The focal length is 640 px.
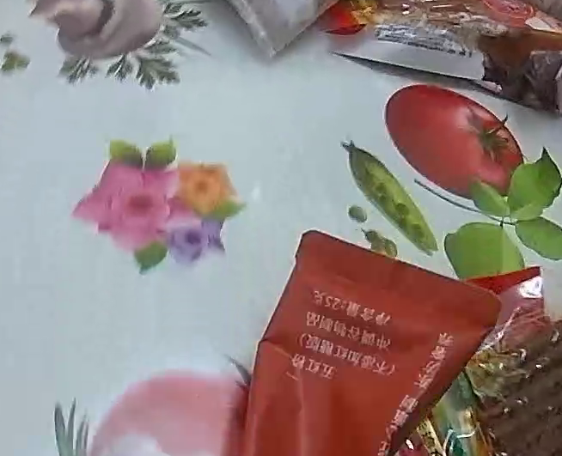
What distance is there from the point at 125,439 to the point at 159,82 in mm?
148

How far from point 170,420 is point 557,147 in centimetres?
22.9

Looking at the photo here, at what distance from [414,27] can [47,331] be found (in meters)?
0.219

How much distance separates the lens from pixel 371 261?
0.166 meters

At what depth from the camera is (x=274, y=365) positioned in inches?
6.26

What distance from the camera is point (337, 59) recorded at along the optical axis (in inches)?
11.47

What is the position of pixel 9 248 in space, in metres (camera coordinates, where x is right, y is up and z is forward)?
(-0.088, -0.004, 0.197)

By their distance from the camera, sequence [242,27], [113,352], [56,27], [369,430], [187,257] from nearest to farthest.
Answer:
1. [369,430]
2. [113,352]
3. [187,257]
4. [56,27]
5. [242,27]

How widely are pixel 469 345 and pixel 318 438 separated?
43 mm

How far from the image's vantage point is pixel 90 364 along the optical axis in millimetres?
180

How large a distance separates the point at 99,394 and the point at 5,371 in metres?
0.029

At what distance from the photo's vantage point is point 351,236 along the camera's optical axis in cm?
23.2

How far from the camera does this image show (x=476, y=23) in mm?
302

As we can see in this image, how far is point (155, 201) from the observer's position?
222 mm

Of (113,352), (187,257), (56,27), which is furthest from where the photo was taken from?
(56,27)

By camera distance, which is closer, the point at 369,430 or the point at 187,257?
the point at 369,430

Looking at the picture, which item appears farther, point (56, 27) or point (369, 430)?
point (56, 27)

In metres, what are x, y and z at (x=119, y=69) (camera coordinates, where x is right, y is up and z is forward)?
(-0.067, 0.067, 0.258)

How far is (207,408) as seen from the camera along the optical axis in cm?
18.1

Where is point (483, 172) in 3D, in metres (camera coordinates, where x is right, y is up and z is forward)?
(0.087, 0.026, 0.271)

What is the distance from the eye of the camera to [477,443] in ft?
0.626
